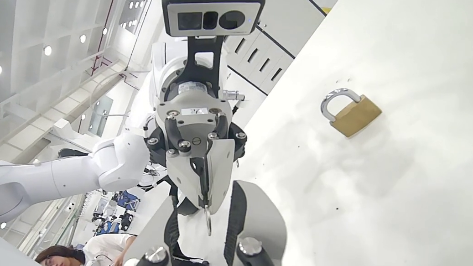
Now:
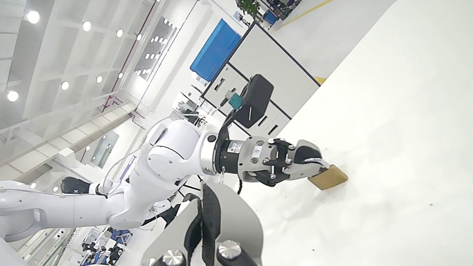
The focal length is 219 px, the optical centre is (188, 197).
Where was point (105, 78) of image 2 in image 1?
[88, 37]
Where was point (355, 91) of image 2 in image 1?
[383, 4]
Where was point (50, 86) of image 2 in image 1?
[33, 53]
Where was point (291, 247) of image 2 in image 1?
[309, 207]
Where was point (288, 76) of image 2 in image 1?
[292, 10]
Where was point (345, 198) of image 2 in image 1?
[381, 141]
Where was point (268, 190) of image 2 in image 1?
[278, 140]
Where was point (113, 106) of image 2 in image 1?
[102, 67]
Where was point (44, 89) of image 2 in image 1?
[27, 57]
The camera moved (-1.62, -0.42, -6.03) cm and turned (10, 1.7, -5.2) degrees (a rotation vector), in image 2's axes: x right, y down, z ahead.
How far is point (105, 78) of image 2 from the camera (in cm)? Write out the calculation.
In image 1: (88, 37)
Lens distortion: too large to triangulate
Depth by eye ≈ 560.8 cm
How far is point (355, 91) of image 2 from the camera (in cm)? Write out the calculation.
In image 1: (383, 4)
Lens distortion: too large to triangulate
Depth by eye ≈ 39.9 cm
